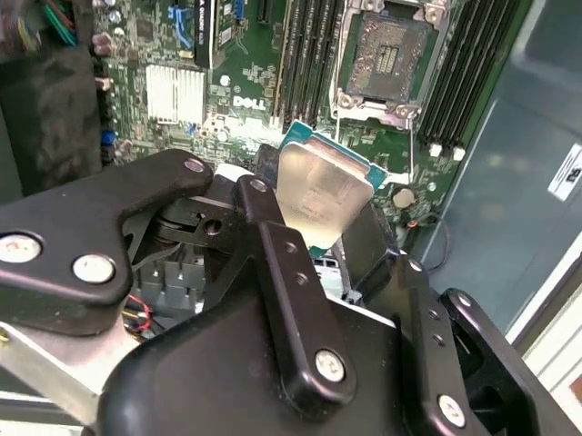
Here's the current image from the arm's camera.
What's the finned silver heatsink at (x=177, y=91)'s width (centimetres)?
4.5 centimetres
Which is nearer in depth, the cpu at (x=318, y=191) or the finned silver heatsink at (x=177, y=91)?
the cpu
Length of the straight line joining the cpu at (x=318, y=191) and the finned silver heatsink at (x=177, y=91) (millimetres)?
190 millimetres
